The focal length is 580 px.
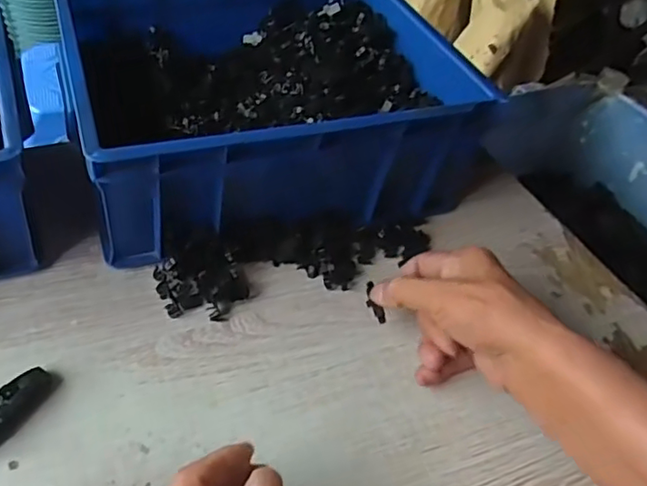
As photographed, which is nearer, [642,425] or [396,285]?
[642,425]

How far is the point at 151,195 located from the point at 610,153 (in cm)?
73.3

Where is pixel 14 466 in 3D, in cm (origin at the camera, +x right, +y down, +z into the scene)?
(-19.6, 14.2, 34.9)

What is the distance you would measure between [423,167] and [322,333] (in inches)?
6.58

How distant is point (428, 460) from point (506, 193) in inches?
11.58

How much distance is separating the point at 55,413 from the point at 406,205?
0.34 metres

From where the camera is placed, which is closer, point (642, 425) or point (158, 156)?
point (642, 425)

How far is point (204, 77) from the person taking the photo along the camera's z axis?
1.878 feet

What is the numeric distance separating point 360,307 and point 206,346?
0.13 metres

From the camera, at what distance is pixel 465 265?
0.44 m

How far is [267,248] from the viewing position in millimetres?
500

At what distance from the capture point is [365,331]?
473mm

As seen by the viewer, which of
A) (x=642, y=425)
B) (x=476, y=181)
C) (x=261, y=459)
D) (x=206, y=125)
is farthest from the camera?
(x=476, y=181)

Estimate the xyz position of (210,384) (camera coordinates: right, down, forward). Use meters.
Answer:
(-0.082, 0.102, 0.416)

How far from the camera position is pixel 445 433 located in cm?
42.9

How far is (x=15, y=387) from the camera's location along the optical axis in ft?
1.20

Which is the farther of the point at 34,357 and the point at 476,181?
the point at 476,181

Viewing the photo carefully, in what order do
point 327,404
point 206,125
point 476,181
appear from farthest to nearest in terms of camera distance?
point 476,181 → point 206,125 → point 327,404

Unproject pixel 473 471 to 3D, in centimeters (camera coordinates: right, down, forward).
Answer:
(9.6, 15.0, 41.3)

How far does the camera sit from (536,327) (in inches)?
14.95

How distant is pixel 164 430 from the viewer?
1.269ft

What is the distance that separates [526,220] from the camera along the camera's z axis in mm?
589

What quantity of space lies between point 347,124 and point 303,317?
154 mm
